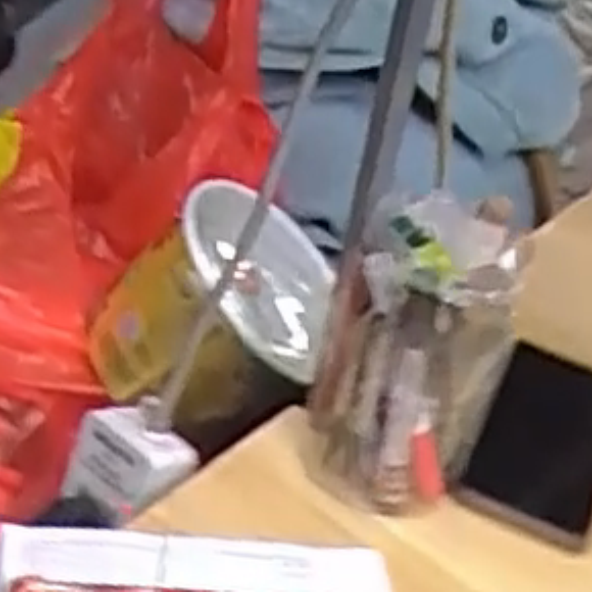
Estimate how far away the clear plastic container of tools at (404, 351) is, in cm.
69.0
